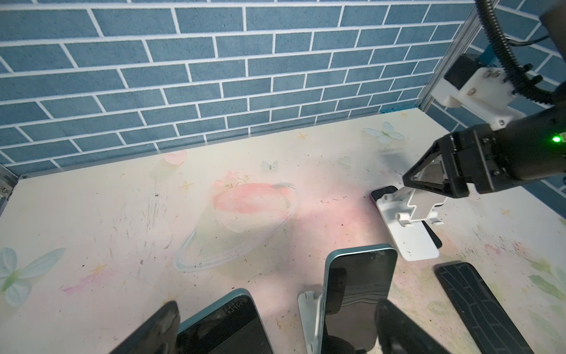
the phone at x=360, y=268 lateral side:
Right.
the phone at x=360, y=268 depth value:
19cm.
